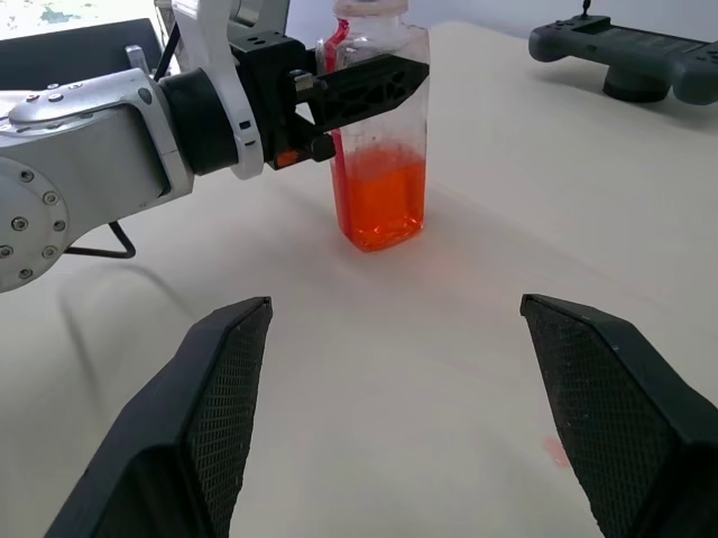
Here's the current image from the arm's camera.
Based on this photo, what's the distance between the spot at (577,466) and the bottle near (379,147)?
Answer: About 214 millimetres
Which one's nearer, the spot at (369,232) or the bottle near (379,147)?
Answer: The bottle near (379,147)
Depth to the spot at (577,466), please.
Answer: About 79 millimetres
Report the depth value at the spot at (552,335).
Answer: About 90 millimetres
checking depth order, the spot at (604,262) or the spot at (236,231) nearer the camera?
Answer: The spot at (604,262)
